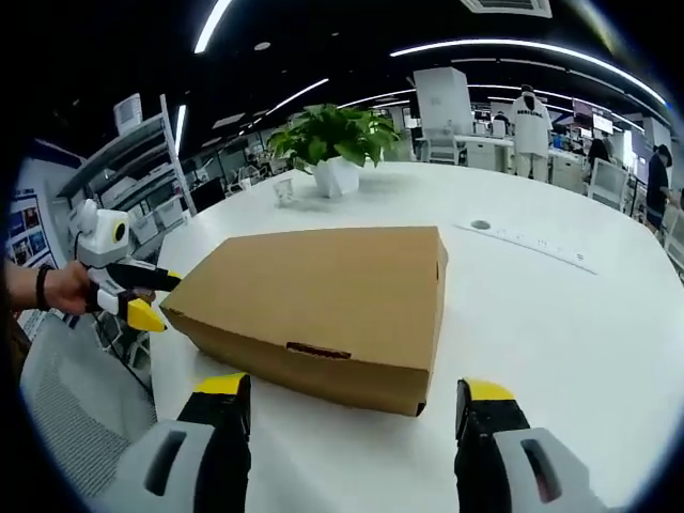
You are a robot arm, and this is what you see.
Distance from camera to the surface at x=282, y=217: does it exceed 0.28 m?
Yes
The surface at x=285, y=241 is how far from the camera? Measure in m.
Around 0.238 m
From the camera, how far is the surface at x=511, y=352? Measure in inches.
Around 6.8 in
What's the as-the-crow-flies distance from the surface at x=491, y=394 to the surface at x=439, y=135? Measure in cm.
Around 350.6 cm
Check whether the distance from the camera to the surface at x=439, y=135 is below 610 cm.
Yes
